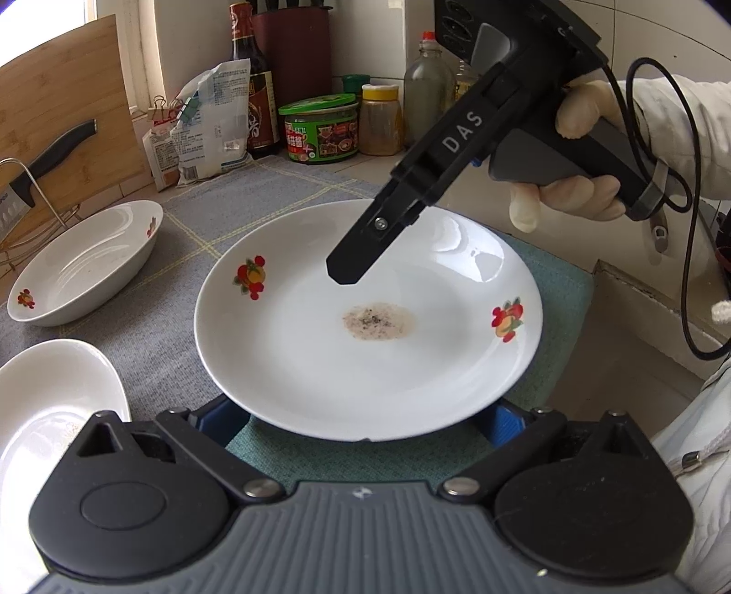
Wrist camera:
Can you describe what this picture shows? A gripper holds a white dish with fruit designs and a brownish smudge above a cloth-covered kitchen counter, with other dishes, bottles and jars around and a gloved hand holding a black device at the right.
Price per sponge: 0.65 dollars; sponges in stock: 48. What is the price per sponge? The price per sponge is 0.65 dollars.
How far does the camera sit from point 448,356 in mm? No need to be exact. 171
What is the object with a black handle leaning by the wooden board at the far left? A kitchen knife
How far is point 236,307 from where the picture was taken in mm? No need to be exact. 186
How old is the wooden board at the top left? I can't tell how old the board is from a photo.
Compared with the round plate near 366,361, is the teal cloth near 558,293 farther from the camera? Yes.
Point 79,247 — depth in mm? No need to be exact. 269
